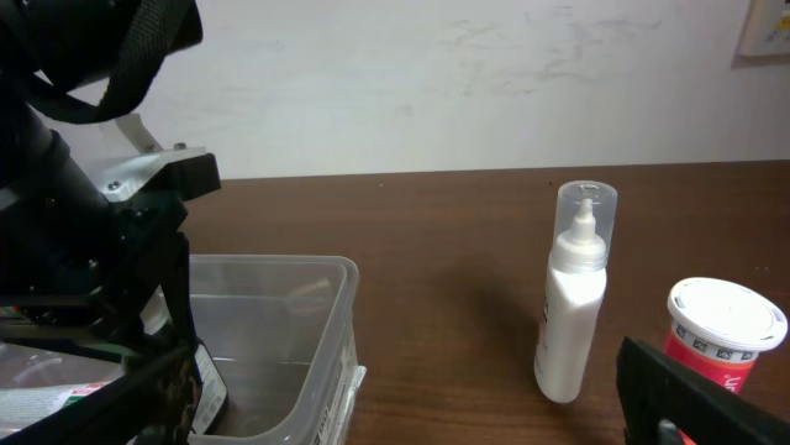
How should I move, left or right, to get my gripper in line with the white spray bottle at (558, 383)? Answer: Right!
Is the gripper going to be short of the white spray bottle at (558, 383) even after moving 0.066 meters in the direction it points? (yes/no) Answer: Yes
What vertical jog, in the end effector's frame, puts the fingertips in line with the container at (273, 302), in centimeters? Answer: You'd move 10.3 centimeters down.
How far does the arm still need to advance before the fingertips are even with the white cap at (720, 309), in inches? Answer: 3.2 inches along the approach axis.
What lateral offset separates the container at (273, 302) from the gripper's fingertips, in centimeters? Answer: Around 8.7 centimeters left.
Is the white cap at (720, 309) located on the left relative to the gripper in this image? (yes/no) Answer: No
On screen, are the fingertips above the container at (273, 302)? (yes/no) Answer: No.
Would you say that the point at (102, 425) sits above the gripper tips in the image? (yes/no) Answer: No.
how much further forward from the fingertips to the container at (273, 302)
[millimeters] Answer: Approximately 168 millimeters.
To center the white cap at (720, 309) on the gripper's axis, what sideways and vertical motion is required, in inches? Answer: You'd move 6.1 inches right and 1.7 inches down.
